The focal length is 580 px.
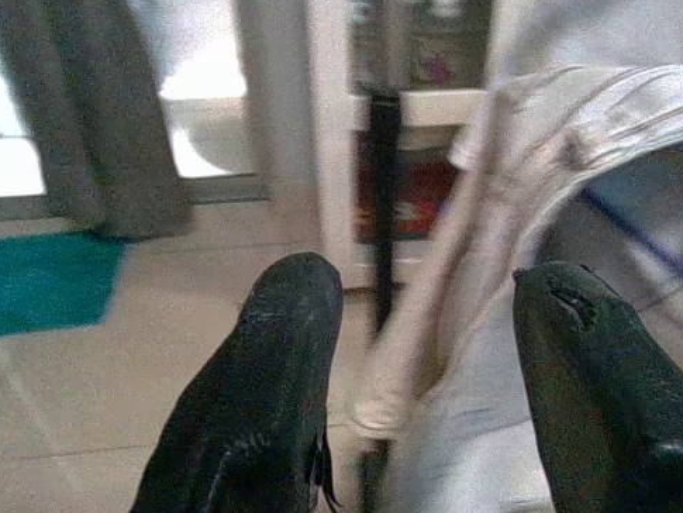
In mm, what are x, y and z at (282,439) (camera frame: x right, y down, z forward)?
(-6, 19, 63)

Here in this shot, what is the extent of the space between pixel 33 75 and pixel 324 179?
0.559m

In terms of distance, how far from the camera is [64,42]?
1.049 meters

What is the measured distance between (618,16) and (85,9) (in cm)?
92.1

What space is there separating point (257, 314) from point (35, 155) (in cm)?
126.7

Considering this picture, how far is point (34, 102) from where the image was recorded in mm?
1102

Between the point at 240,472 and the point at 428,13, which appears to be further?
the point at 428,13

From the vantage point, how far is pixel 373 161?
411mm

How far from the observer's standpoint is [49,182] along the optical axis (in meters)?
1.205

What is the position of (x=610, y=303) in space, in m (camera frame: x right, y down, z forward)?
(0.035, 0.006, 0.072)

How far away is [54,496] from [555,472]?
102.0 cm

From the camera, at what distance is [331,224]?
3.616 feet

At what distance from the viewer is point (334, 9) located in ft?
2.859

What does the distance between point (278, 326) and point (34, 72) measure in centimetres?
117.8

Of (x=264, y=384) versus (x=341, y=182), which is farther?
(x=341, y=182)

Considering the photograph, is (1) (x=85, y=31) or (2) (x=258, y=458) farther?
(1) (x=85, y=31)

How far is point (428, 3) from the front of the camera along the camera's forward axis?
940mm

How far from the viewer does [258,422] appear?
0.063 m

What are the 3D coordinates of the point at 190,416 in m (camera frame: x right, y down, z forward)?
(-0.017, 0.018, 0.066)

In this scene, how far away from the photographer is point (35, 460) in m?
0.966
